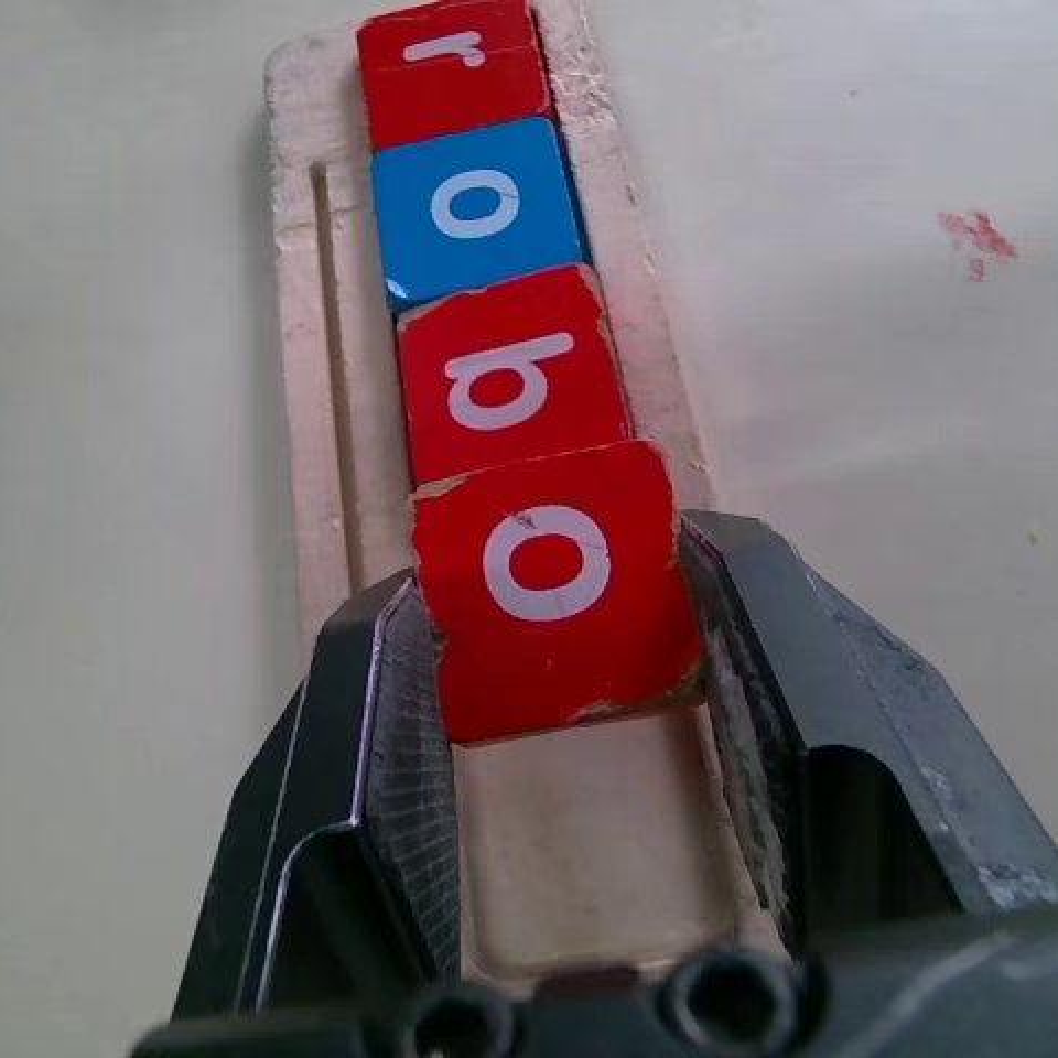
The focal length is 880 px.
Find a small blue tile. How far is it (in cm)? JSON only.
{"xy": [474, 208], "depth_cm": 13.5}
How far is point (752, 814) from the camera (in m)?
0.07
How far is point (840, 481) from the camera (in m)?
0.12
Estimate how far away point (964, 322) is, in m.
0.13
